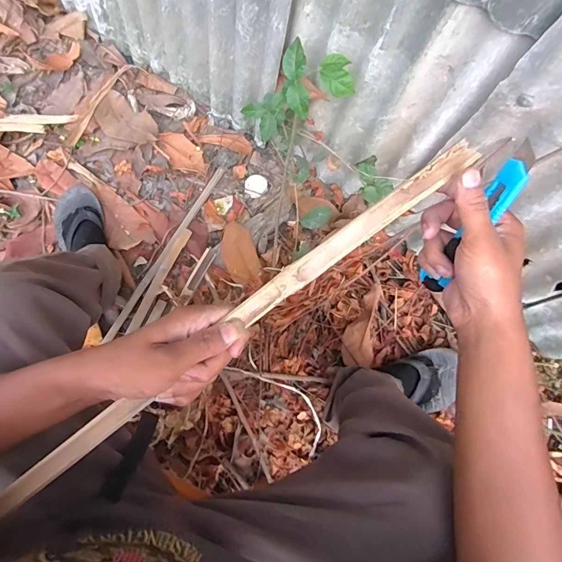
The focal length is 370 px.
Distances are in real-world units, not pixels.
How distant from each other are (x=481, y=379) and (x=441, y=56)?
51.0 cm

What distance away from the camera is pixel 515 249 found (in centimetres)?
30.7

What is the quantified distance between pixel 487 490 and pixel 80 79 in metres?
1.221

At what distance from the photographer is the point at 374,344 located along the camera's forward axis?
2.877 ft

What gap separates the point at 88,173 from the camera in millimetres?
897

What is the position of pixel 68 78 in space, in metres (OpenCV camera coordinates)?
(-0.602, -0.573, 0.962)

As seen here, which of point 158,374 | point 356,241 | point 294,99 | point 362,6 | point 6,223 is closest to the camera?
point 158,374

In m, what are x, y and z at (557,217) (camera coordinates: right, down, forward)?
(0.460, -0.110, 0.656)

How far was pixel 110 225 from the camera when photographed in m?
0.861

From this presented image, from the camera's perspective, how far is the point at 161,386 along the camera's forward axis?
273mm

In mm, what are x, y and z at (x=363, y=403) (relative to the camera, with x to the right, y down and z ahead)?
(134, 201, 647)

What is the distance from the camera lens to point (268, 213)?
2.883ft

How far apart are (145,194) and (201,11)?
420 millimetres

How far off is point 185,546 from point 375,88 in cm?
75.1

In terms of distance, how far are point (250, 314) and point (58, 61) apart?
110.3 centimetres

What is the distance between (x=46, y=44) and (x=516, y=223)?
1.291m

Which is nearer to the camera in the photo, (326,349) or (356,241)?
(356,241)

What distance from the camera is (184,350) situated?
27.4 cm

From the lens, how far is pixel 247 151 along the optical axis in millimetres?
934

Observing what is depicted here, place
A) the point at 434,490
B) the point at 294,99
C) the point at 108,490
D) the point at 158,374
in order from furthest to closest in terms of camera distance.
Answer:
the point at 294,99 → the point at 108,490 → the point at 434,490 → the point at 158,374

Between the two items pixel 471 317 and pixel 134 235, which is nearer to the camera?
pixel 471 317

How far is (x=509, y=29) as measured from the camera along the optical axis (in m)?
0.487

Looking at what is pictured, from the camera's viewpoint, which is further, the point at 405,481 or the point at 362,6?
the point at 362,6
